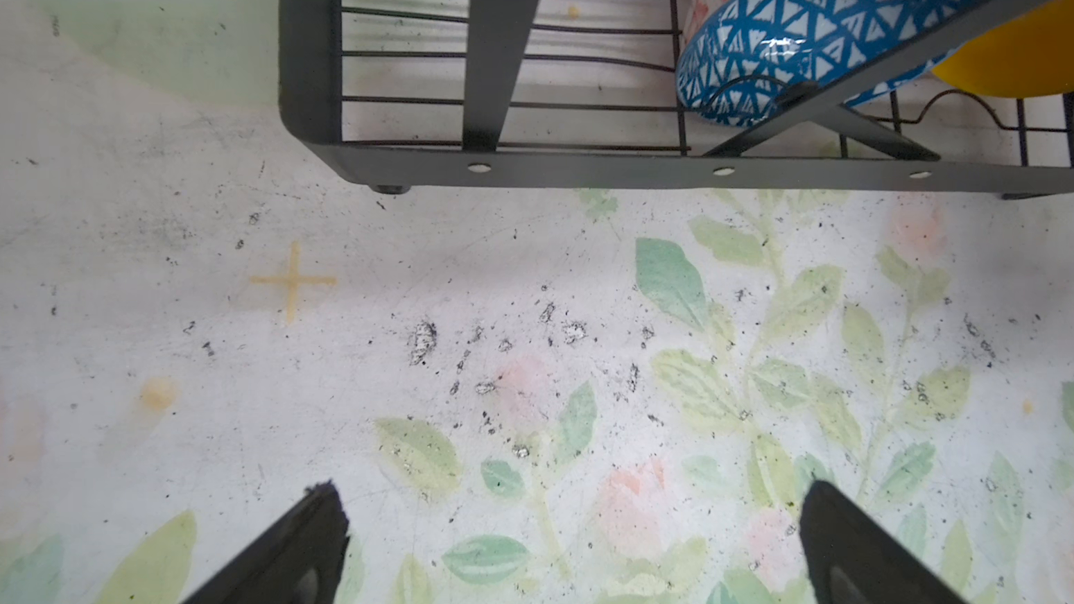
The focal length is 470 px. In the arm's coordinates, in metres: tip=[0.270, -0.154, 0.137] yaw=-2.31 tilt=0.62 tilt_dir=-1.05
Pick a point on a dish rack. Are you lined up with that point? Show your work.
Dish rack: at (594, 96)
Spot straight below the gripper: (515, 400)
Offset right in the image ≈ 0.038 m
Offset up in the image ≈ 0.138 m
Image right, in the arm's axes = (cos(yaw), sin(yaw)) = (cos(-2.31), sin(-2.31)) = (-0.674, -0.739)
Image up, in the arm's axes = (-sin(yaw), cos(yaw)) = (0.739, -0.674)
Move = offset right × image right + offset up × image up = 0.038 × (-0.674, -0.739) + 0.138 × (0.739, -0.674) = (0.076, -0.121) m
New position = tip + move = (0.270, -0.154) + (0.076, -0.121) = (0.346, -0.275) m
Distance to move = √(0.076² + (-0.121)²) = 0.143 m
Lined up (within 0.02 m)? 0.143 ≥ 0.02, so no
